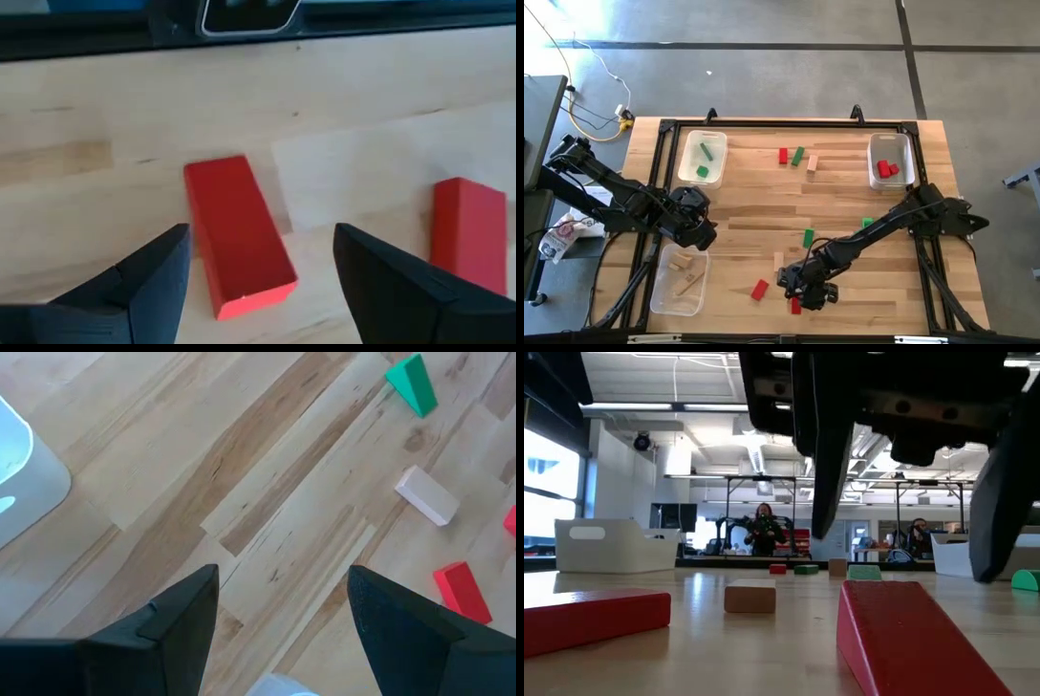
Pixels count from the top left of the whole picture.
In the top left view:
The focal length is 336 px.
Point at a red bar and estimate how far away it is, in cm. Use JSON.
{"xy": [238, 235], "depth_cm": 12.9}
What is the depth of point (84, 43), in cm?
14.6
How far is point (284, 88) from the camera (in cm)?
16.8
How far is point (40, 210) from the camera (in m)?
0.127
